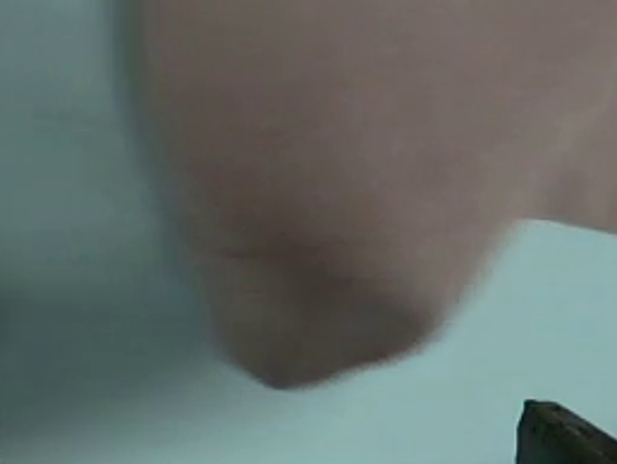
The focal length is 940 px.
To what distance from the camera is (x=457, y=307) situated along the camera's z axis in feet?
0.67

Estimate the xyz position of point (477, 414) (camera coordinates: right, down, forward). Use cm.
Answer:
(4.4, 4.8, 24.4)

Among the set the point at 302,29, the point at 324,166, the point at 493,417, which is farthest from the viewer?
the point at 493,417

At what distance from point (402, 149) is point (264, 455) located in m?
0.09

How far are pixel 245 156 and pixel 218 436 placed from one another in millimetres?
75

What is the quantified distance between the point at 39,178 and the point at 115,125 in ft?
0.04

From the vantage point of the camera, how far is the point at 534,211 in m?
0.19

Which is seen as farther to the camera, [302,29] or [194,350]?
[194,350]

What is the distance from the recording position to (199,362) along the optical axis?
0.18m

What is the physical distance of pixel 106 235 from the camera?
0.15 m

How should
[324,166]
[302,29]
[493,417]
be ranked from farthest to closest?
[493,417]
[324,166]
[302,29]

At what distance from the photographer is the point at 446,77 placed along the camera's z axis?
156 millimetres

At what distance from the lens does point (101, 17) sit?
12.2cm

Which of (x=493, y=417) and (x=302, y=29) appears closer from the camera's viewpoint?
(x=302, y=29)

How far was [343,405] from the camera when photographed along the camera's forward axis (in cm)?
21.1

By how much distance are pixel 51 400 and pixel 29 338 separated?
0.02m

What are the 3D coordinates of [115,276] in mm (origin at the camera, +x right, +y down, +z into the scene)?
(-32, 7, 153)

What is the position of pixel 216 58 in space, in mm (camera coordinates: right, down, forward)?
(-13, -24, 134)

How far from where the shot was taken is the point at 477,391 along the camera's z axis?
23.4 cm

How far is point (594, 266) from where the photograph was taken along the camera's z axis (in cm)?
21.7

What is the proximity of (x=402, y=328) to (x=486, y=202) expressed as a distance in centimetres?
3.5

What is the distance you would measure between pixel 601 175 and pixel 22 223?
116 mm
